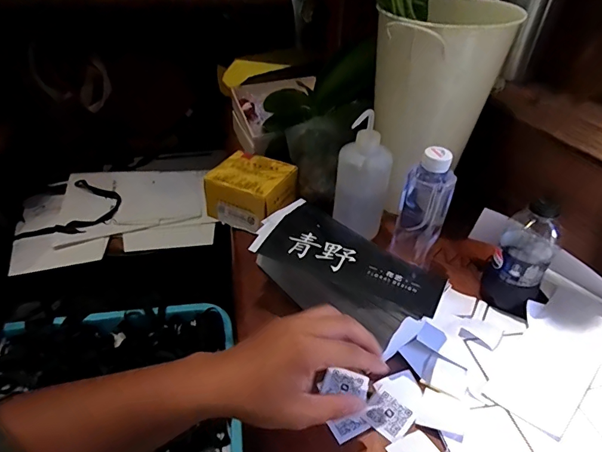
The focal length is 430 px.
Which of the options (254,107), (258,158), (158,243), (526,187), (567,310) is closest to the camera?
(567,310)

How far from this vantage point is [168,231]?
1.008 m

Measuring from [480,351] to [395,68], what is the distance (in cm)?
36.6

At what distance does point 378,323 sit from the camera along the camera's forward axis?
0.441m

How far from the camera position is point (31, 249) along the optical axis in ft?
3.117

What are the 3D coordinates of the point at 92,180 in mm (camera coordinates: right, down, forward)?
(-555, -121, 1101)

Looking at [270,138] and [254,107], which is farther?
[254,107]

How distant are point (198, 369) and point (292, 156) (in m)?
0.404

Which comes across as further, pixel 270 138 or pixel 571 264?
pixel 270 138

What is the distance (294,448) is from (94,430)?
188 mm

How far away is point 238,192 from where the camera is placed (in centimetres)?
63.5

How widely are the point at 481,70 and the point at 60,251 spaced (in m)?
0.906

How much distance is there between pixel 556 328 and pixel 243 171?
18.12 inches

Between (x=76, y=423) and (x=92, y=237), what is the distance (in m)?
0.697

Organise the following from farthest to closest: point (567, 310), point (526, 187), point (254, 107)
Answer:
point (254, 107) > point (526, 187) > point (567, 310)

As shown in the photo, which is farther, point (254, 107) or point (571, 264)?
point (254, 107)

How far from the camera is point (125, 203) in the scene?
1057 millimetres

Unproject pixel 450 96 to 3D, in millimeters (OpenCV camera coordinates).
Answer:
(195, -172, 578)

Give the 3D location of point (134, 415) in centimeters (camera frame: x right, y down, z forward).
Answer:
(-14.4, 16.4, 36.3)

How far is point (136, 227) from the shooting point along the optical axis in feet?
3.304

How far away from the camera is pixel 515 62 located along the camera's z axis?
2.440ft

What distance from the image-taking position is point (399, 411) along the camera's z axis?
445 mm

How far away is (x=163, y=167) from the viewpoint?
117.3 cm
